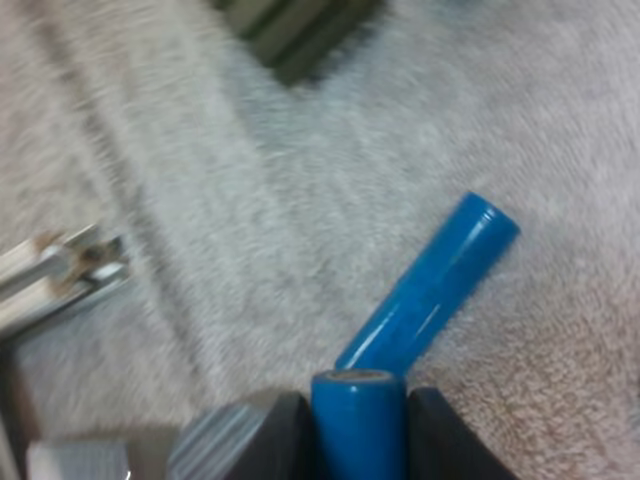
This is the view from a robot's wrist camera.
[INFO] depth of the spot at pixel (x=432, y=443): 7.7 cm
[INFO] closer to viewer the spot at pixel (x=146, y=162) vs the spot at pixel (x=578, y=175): the spot at pixel (x=578, y=175)
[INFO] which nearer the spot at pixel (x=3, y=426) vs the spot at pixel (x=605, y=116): the spot at pixel (x=605, y=116)
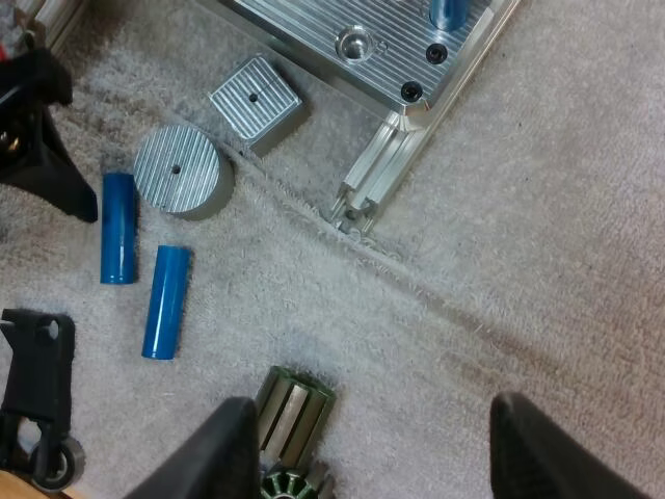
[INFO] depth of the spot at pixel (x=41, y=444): 35.6 cm
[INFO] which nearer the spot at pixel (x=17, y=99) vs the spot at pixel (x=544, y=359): the spot at pixel (x=17, y=99)
